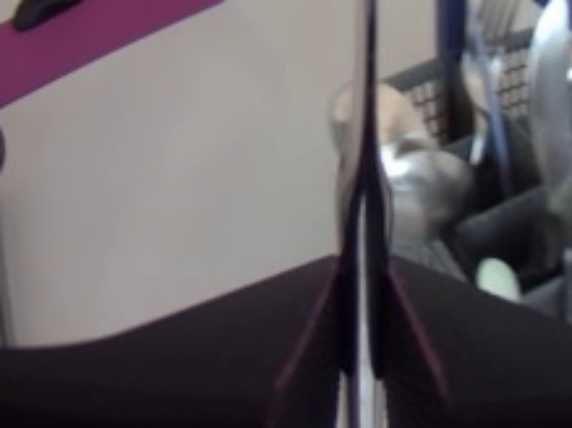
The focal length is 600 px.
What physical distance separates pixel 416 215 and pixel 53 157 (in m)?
0.444

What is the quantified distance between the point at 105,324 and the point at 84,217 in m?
0.117

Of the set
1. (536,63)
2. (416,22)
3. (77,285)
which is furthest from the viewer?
(416,22)

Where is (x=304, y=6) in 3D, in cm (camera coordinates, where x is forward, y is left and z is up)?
(64.3, -1.8, 23.3)

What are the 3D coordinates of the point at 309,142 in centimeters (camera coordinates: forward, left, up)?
(50.0, -2.0, 6.1)

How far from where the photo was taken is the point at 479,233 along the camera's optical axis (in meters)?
0.278

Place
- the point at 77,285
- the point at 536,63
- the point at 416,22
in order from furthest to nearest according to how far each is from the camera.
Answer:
the point at 416,22
the point at 77,285
the point at 536,63

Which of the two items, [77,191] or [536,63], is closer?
[536,63]

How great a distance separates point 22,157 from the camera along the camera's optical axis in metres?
0.582

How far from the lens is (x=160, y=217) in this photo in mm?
484

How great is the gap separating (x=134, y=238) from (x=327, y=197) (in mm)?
161

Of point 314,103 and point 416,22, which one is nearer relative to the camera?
point 314,103

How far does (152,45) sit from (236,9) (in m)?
0.109

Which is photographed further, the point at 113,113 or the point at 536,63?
the point at 113,113

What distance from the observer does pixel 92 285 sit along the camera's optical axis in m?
0.454

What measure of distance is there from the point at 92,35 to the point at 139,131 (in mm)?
232

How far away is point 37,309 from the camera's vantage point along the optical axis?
45.0cm

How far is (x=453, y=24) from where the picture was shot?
0.315 m

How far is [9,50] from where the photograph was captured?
0.746 meters

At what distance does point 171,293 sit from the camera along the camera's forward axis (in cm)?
43.3

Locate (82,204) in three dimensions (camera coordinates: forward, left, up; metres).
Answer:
(0.516, 0.184, 0.003)

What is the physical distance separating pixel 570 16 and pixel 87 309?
386 millimetres

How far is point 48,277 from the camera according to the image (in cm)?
46.8
